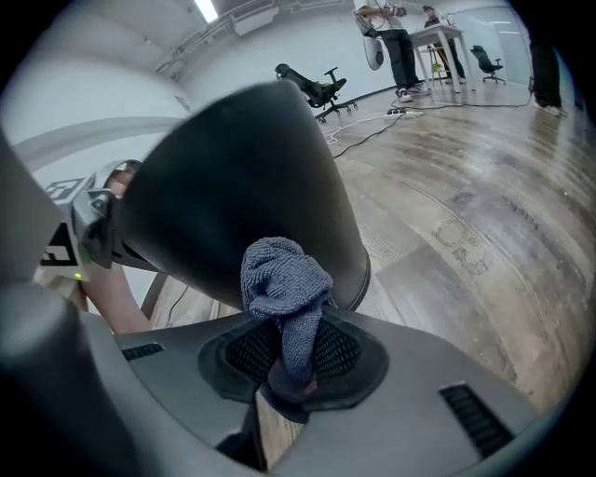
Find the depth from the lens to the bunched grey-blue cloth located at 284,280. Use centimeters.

It's roughly 8.6 centimeters from the lens.

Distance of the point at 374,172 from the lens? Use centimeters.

The point at 374,172 sits about 36.9 centimeters away.

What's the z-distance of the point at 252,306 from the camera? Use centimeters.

Close to 8.5 centimeters.

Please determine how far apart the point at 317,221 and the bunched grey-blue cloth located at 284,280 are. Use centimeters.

It's about 4.7 centimeters.

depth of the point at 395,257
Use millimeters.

198 millimeters, roughly.

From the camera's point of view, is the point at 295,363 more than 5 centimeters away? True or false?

True

